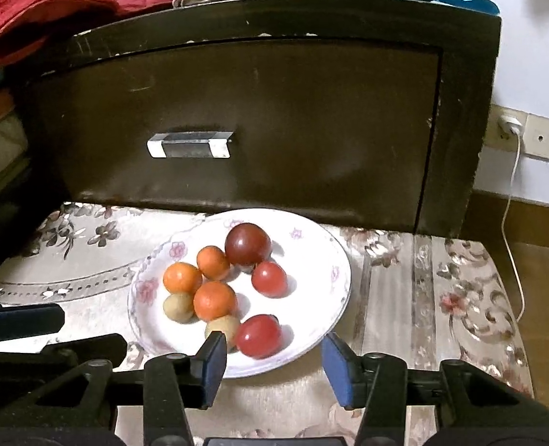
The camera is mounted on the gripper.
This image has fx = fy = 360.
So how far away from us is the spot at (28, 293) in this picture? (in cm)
32.8
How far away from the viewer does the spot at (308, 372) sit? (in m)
0.241
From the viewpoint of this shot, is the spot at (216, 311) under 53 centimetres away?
yep
